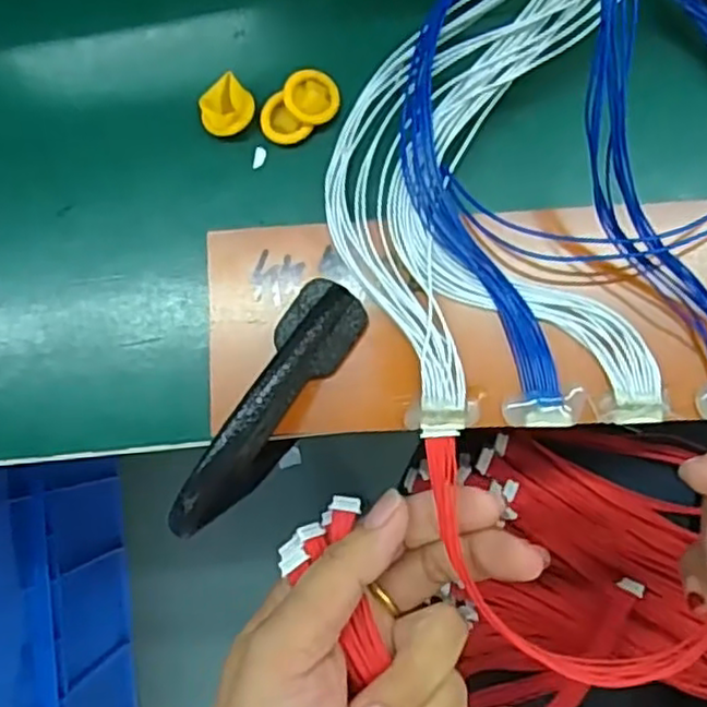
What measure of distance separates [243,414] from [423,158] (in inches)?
4.21

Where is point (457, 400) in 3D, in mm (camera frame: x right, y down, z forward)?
(35, 16, 250)

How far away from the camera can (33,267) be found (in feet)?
0.938

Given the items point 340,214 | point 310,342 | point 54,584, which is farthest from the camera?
point 54,584

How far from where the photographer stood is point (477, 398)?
0.254 meters

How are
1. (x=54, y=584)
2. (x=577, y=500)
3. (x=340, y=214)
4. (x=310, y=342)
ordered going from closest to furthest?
(x=310, y=342), (x=340, y=214), (x=577, y=500), (x=54, y=584)

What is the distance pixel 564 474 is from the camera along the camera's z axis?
1.191 ft

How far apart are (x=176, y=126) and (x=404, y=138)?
0.287ft

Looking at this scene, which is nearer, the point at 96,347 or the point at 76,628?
the point at 96,347

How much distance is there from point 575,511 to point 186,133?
0.240 meters

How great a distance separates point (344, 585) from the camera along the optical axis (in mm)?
253

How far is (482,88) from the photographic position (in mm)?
255

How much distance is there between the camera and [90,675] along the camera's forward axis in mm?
851

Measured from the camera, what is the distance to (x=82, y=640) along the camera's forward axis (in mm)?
848

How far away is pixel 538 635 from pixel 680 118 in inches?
8.87

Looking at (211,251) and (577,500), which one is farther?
(577,500)

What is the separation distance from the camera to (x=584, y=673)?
0.838 feet

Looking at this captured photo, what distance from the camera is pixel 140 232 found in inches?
11.03

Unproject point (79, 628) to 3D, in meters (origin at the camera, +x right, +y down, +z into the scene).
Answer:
(-0.310, 0.311, 0.844)

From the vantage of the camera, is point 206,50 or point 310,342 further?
point 206,50

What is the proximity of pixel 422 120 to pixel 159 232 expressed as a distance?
10.5cm

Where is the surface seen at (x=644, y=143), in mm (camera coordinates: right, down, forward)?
(110, -79, 282)

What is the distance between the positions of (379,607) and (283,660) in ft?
0.174
